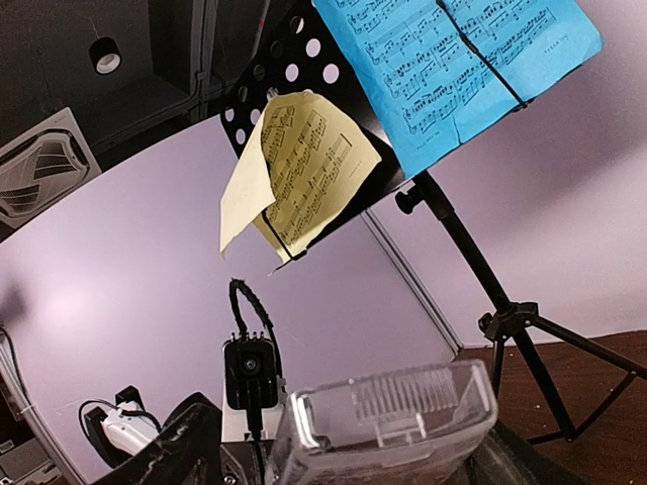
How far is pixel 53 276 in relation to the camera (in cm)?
63.9

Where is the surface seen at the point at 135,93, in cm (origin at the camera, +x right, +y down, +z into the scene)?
(-177.9, -135.6, 264.4)

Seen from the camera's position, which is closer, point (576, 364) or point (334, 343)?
point (576, 364)

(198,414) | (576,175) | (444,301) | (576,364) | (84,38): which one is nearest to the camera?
(198,414)

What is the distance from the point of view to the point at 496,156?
1.789 ft

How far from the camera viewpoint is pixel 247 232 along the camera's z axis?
830mm

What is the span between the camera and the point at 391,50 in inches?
11.23

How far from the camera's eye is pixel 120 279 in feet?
2.296

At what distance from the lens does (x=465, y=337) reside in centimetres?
87.1

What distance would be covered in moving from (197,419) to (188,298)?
0.729m

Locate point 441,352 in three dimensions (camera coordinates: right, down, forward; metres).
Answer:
(0.324, 0.321, 0.912)

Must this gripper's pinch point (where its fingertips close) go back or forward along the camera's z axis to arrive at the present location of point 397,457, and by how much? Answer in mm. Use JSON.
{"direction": "back", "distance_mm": 34}

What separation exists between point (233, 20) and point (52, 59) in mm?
1577

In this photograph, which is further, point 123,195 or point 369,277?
point 369,277

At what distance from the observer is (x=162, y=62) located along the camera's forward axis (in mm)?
2658

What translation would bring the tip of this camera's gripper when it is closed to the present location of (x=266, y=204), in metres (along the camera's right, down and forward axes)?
(-0.055, -0.085, 0.204)

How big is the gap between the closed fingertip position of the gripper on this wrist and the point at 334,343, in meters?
0.758

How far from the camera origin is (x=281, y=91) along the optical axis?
0.395 m

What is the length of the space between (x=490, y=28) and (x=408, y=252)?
0.719 m

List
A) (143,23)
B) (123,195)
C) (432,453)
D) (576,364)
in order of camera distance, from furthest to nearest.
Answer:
(143,23) → (123,195) → (576,364) → (432,453)

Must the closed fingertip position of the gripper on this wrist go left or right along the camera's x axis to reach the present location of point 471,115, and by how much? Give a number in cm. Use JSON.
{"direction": "right", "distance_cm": 11.1}

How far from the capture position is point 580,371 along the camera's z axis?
460 millimetres

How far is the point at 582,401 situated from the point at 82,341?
3.275 feet

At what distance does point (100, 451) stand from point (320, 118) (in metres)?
0.551

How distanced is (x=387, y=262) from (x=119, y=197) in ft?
2.391

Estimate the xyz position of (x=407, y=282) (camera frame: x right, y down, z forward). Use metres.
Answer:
(0.222, 0.118, 0.932)
